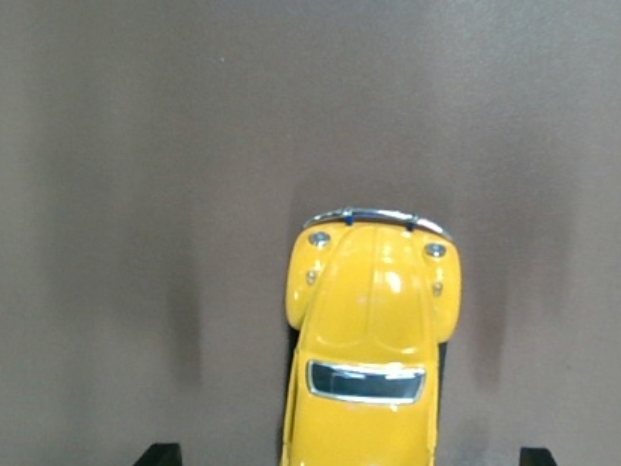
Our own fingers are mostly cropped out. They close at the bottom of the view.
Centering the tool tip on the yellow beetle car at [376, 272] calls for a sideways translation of 0.006 m to the right.
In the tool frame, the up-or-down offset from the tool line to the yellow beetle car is 0.055 m up.
